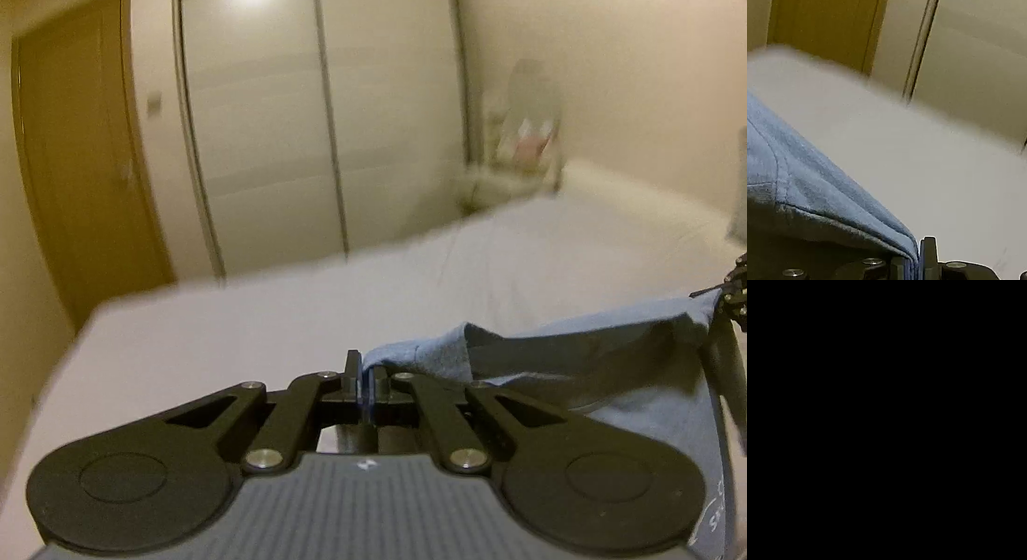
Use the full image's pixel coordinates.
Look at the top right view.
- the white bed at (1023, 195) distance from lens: 93.7cm.
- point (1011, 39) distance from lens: 189.8cm.
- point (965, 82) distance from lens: 211.9cm.
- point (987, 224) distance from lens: 80.7cm.
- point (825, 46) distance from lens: 245.7cm.
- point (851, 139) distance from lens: 101.6cm.
